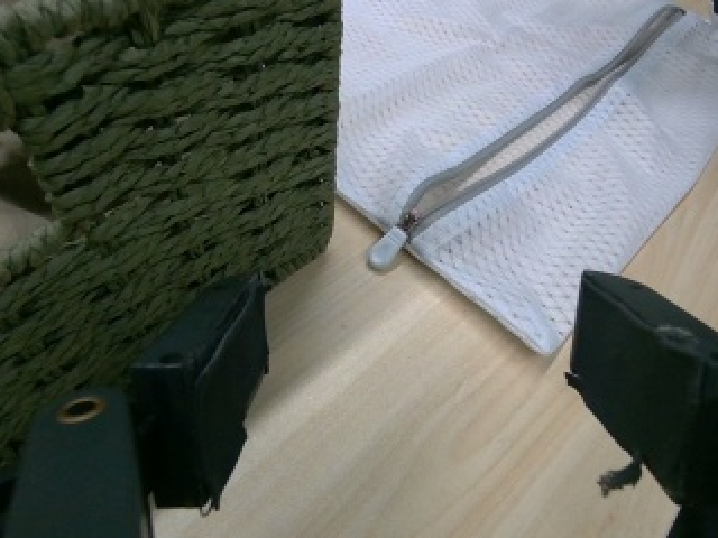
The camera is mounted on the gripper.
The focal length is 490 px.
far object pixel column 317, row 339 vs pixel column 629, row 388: pixel column 317, row 339
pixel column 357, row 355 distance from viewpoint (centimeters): 18
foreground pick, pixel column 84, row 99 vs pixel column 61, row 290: pixel column 84, row 99
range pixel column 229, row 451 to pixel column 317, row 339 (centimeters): 10
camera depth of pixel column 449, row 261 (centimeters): 21
